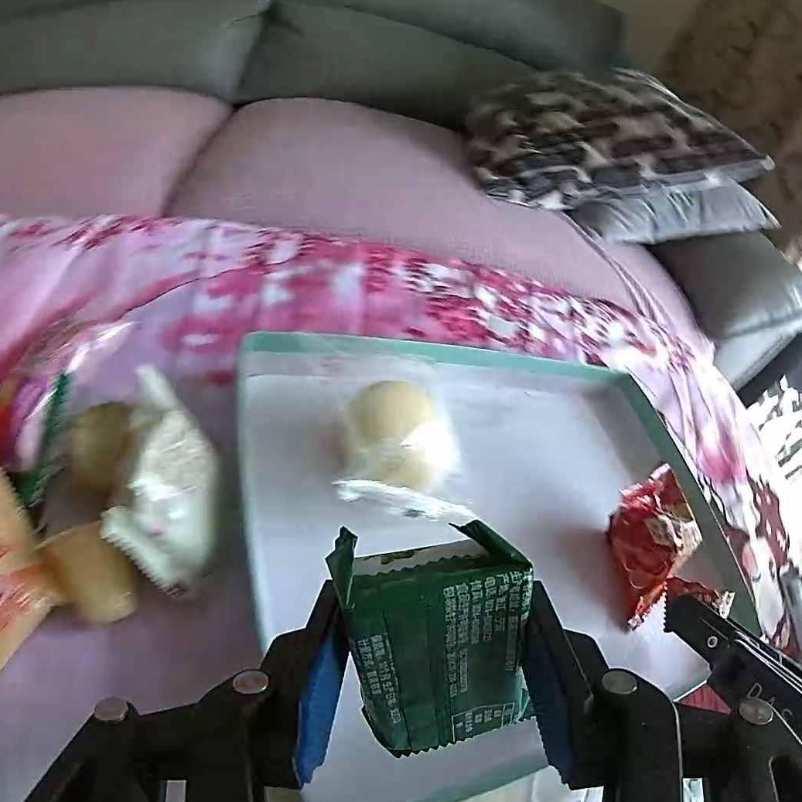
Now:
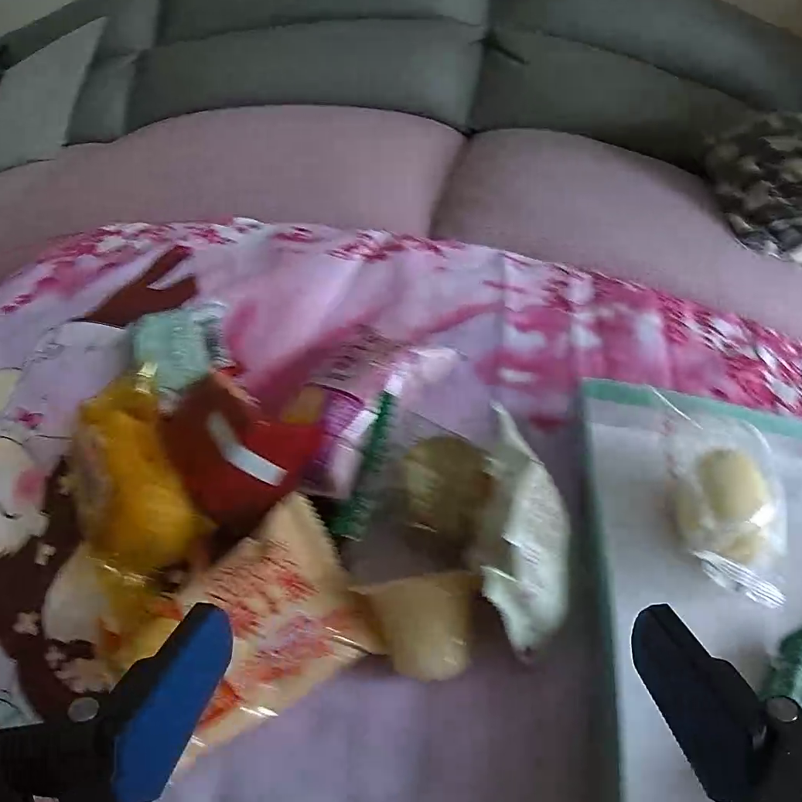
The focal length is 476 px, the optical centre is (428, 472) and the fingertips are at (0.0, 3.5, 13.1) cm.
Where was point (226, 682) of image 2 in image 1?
out of view
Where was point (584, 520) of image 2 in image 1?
[235, 460]
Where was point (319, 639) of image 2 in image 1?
[15, 595]
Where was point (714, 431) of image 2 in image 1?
[383, 366]
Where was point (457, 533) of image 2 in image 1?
[107, 485]
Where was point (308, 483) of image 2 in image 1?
[7, 462]
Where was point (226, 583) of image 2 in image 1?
out of view
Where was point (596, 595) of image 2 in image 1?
[242, 527]
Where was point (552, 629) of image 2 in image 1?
[200, 563]
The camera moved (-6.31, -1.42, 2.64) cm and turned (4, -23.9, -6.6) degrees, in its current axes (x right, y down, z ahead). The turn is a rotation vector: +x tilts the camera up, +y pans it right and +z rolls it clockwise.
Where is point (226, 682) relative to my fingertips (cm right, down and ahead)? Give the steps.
Match in image 1: out of view, so can't triangulate
Estimated depth ≈ 13.6 cm
Right of the camera ≈ -6.7 cm
Down from the camera ≈ 6.9 cm
Offset = (right, down, depth) - fingertips = (-6.7, 6.9, 13.6) - (0.0, 3.5, 13.1) = (-6.7, 3.4, 0.5) cm
Would closing now pinch that exact spot? no
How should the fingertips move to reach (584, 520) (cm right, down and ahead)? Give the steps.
Match in image 1: (235, 460)
Lens distortion: too large to triangulate
Estimated depth ≈ 20.2 cm
Right of the camera ≈ 6.9 cm
Down from the camera ≈ 2.1 cm
Offset = (right, down, depth) - fingertips = (6.9, 2.1, 20.2) - (0.0, 3.5, 13.1) = (6.9, -1.4, 7.1) cm
Would closing now pinch that exact spot? no
